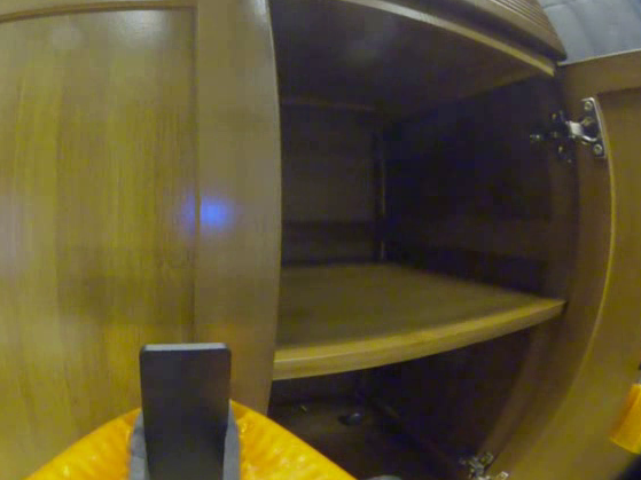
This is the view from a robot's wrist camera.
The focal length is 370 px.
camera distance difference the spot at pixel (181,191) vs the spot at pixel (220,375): 0.026 m
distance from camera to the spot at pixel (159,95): 0.119 m
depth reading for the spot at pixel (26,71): 0.094 m
